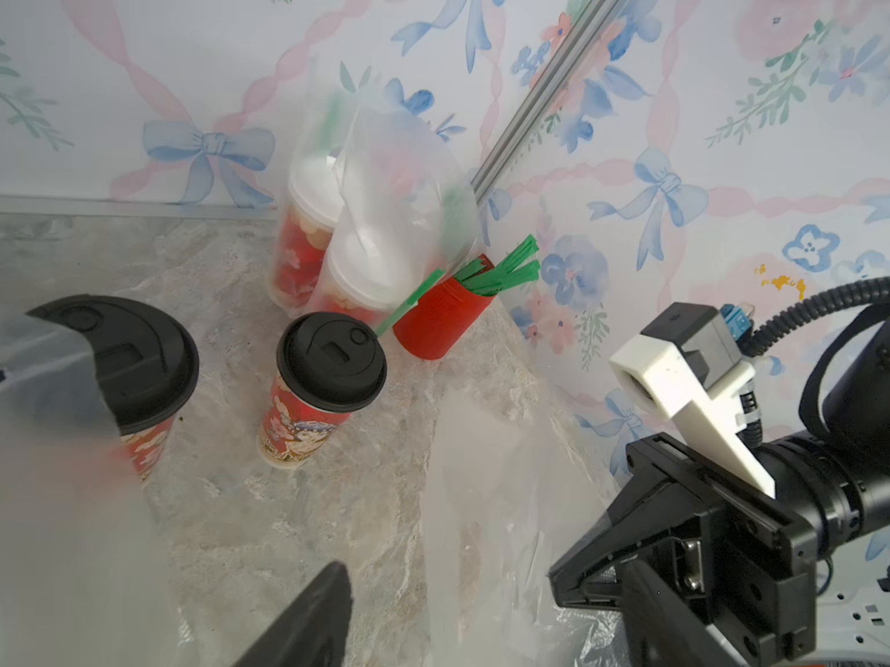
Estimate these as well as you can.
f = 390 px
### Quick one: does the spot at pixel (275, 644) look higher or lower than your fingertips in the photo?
lower

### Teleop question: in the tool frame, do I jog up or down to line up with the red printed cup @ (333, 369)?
down

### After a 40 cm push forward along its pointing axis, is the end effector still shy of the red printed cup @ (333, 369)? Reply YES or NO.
NO

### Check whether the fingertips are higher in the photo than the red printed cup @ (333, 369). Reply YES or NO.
NO

